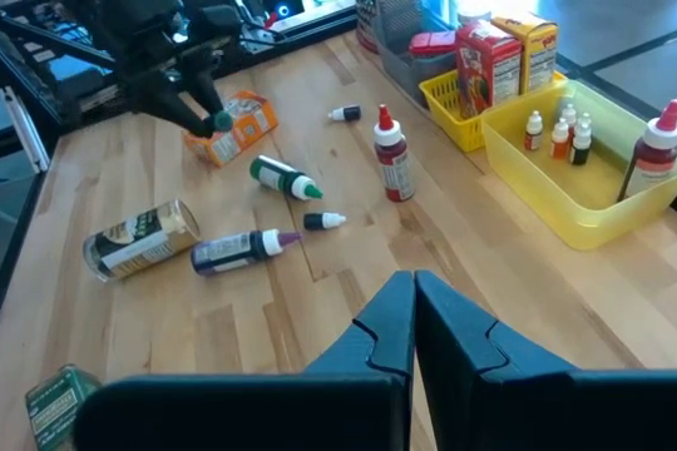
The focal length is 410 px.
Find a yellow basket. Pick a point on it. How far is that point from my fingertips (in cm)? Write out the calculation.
Where the fingertips would meet: pixel (419, 292), depth ≈ 10.9 cm
Yellow basket: pixel (566, 201), depth ≈ 35.8 cm
Ahead = object depth − fingertip depth = 35.8 − 10.9 = 24.9 cm
Right of the fingertips ≈ 15.4 cm
Down from the fingertips ≈ -3.8 cm
Total distance = √(ahead² + right² + down²) = √(24.9² + 15.4² + (-3.8)²) = 29.5 cm
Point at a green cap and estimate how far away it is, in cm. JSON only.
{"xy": [312, 192], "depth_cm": 48.7}
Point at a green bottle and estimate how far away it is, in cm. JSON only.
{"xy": [278, 176], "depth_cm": 50.2}
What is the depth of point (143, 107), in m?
0.387
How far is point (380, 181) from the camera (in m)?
0.509
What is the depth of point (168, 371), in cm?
38.6
